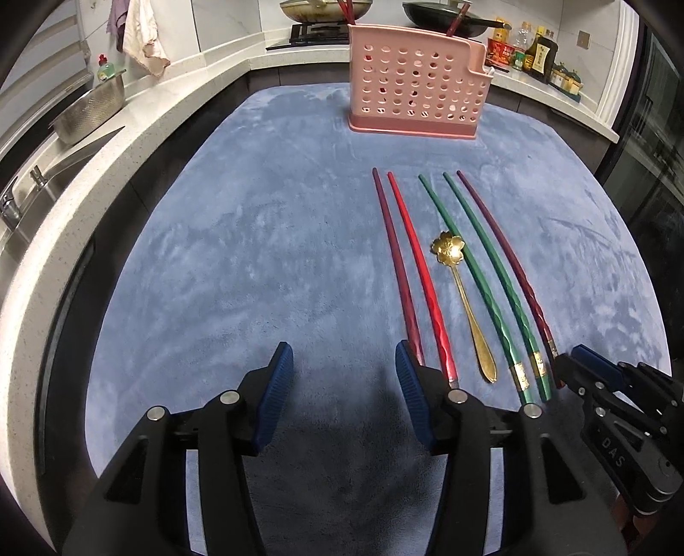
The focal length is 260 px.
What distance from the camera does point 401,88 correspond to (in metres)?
0.250

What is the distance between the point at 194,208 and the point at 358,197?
0.556ft

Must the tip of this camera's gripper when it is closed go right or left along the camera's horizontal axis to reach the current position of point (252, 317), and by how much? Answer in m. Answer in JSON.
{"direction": "left", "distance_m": 0.063}

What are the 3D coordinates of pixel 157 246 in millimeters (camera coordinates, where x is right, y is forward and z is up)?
(-184, 215, 32)

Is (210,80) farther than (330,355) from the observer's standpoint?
Yes

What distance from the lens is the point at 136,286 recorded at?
0.627ft

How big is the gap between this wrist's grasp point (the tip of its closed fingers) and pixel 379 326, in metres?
0.048

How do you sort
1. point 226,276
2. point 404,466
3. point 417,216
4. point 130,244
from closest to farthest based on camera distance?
point 404,466 < point 226,276 < point 417,216 < point 130,244

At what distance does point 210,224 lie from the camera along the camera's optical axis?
0.225 m

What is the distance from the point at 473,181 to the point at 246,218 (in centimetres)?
24.3

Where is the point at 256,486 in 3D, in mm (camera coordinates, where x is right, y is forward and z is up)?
(-53, 117, -128)

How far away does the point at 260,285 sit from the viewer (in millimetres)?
189

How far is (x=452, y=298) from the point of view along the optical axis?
182 millimetres

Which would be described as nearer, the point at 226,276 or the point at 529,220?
the point at 226,276

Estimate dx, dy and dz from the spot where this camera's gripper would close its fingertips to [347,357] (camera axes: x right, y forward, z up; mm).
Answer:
(3, 31, -16)

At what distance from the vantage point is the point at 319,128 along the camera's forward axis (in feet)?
1.027

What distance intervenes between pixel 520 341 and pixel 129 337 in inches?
12.43

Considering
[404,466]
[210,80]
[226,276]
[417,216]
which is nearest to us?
[404,466]

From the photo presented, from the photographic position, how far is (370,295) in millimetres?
184

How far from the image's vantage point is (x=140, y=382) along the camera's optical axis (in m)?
0.146

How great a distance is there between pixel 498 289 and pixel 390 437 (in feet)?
0.452

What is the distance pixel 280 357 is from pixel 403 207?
6.85 inches

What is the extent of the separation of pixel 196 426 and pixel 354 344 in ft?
0.375

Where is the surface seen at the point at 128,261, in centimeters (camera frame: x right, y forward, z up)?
(-22.4, 20.7, 1.7)

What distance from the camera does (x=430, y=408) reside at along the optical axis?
0.074 metres

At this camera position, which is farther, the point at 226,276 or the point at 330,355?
the point at 226,276

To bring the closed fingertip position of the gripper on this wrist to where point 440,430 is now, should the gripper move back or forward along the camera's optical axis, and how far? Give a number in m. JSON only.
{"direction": "back", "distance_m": 0.066}
